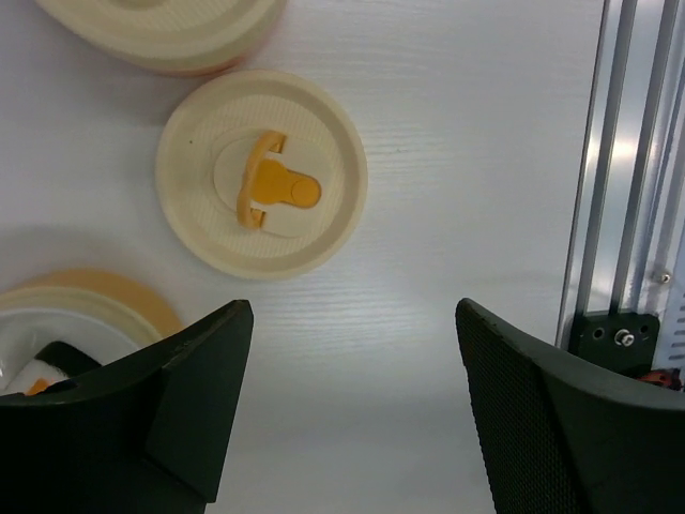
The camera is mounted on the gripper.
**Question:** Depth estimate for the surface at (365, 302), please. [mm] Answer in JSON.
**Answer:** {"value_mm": 278}

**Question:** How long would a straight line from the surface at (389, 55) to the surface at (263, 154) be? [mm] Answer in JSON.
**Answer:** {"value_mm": 93}

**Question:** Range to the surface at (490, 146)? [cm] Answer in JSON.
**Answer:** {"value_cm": 26.6}

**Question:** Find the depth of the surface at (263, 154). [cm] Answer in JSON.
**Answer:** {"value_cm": 22.3}

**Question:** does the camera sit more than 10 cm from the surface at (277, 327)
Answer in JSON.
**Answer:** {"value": true}

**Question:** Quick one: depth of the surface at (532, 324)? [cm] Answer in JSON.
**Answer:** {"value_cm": 30.8}

